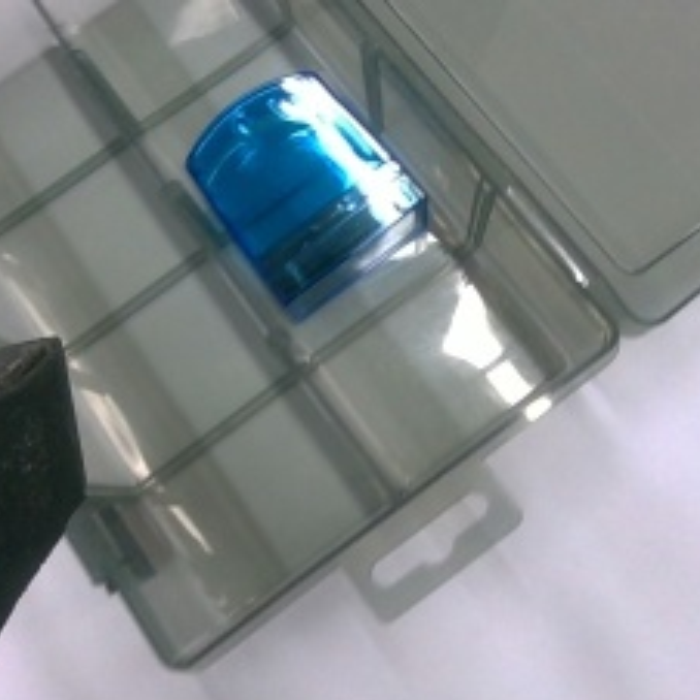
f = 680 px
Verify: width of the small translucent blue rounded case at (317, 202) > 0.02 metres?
yes
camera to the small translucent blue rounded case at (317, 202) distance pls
0.184 metres.
